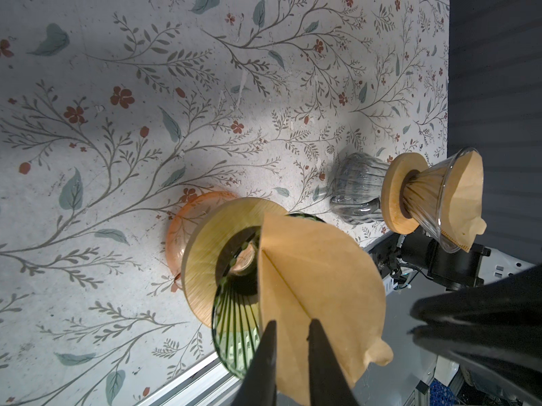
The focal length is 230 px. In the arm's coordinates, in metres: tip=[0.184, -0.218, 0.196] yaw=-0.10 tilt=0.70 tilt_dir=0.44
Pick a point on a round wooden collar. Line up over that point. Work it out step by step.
Round wooden collar: at (206, 246)
Spot straight below the gripper: (220, 267)
Error right in the image ~ -0.008 m
Error up in the image ~ 0.015 m
Image right, in the arm's axes = (cos(yaw), sin(yaw)) = (cos(-0.10), sin(-0.10)) = (0.995, -0.100)
Image up, in the arm's axes = (-sin(yaw), cos(yaw)) = (0.100, 0.995)
Move = error right * image right + error up * image up = -0.008 * (0.995, -0.100) + 0.015 * (0.100, 0.995) = (-0.006, 0.016) m
Target = tip + move = (0.184, -0.218) + (-0.006, 0.016) = (0.178, -0.202) m
Length of the move = sqrt((-0.006)**2 + 0.016**2) = 0.017 m
Lined up before moving (within 0.02 m)? 0.017 < 0.02, so yes
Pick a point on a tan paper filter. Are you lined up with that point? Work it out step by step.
Tan paper filter: at (467, 190)
Spot straight below the gripper: (220, 267)
Error right in the image ~ 0.243 m
Error up in the image ~ 0.043 m
Image right, in the arm's axes = (cos(yaw), sin(yaw)) = (cos(-0.10), sin(-0.10)) = (0.995, -0.100)
Image up, in the arm's axes = (-sin(yaw), cos(yaw)) = (0.100, 0.995)
Move = error right * image right + error up * image up = 0.243 * (0.995, -0.100) + 0.043 * (0.100, 0.995) = (0.246, 0.018) m
Target = tip + move = (0.184, -0.218) + (0.246, 0.018) = (0.430, -0.200) m
Length of the move = sqrt(0.246**2 + 0.018**2) = 0.247 m
Lined up (within 0.02 m)? 0.247 >= 0.02, so no
